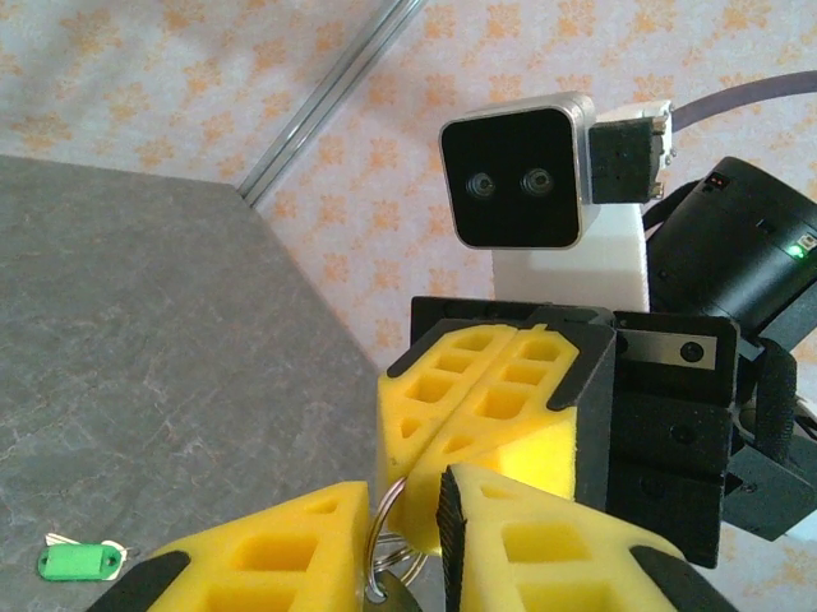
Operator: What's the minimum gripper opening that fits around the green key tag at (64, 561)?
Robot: 2.1 cm
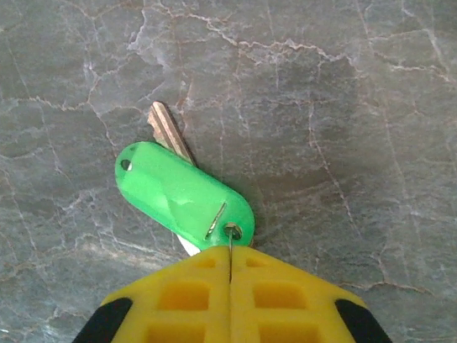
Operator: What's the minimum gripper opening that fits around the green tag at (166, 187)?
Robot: 2.1 cm
